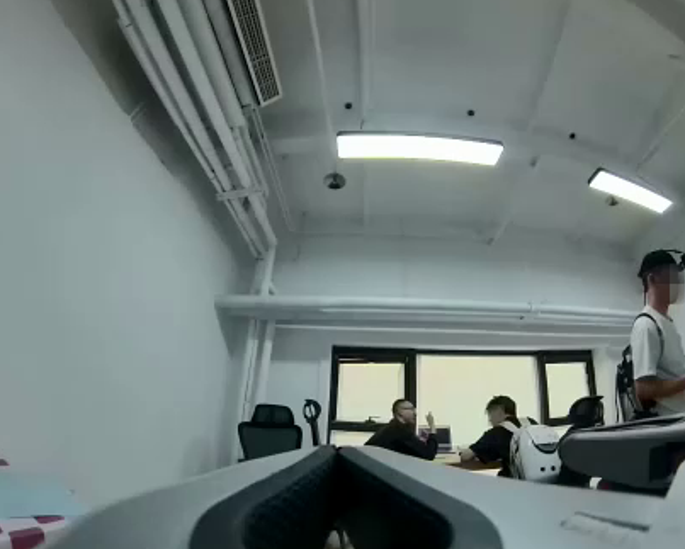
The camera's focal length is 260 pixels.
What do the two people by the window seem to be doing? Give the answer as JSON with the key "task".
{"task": "sitting at a desk and talking"}
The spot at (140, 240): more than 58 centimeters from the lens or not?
yes
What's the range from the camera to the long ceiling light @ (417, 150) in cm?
172 centimeters
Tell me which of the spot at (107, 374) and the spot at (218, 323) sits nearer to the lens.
the spot at (107, 374)
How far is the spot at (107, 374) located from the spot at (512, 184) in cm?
372 centimeters
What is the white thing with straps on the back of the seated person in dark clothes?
A backpack
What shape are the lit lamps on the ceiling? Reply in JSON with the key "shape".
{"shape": "long rectangle"}
